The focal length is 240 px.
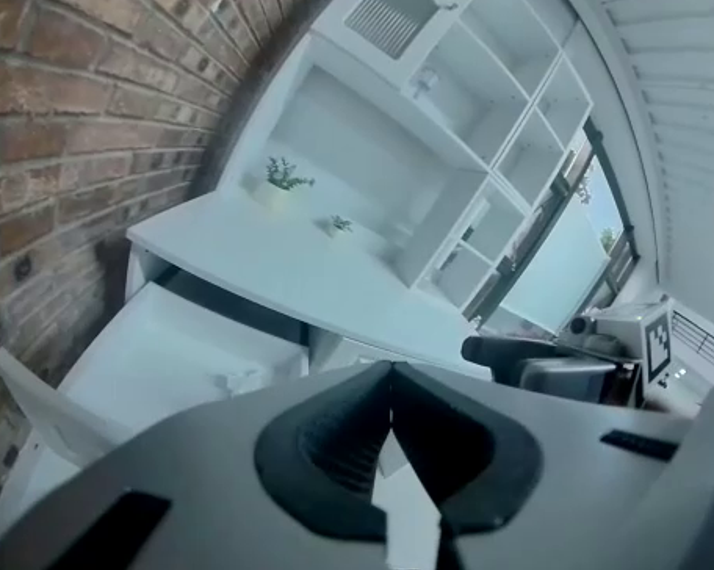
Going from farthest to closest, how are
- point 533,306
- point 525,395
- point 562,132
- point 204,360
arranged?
point 533,306 → point 562,132 → point 204,360 → point 525,395

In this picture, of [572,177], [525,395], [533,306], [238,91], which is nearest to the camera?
[525,395]

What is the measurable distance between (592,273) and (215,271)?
3.523 meters

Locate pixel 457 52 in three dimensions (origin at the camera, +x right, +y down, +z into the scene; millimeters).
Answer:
(331, -800, 533)

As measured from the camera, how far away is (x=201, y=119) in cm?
49.1

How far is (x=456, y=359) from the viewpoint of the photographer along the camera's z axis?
1.872ft

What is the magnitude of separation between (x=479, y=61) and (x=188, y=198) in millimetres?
1114

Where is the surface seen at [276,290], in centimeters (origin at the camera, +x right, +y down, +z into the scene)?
(-14.0, 1.1, 40.8)

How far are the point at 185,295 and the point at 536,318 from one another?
113.97 inches

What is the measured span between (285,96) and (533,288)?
2420 mm

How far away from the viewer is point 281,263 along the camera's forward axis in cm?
49.5

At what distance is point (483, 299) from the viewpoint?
188.8cm

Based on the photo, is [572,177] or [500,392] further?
[572,177]

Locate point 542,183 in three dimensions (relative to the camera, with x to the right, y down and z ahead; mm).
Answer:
(757, -398, 733)

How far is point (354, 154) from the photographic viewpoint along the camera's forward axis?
2.717 feet

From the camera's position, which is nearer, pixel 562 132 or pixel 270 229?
pixel 270 229

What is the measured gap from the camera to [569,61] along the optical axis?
17.59 inches

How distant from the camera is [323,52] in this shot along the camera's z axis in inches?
19.70

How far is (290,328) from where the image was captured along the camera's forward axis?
55.2 centimetres

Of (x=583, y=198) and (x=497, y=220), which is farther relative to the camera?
(x=583, y=198)

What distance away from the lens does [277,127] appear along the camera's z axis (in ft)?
2.404

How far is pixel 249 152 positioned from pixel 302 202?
269 mm

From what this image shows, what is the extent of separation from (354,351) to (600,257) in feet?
10.875
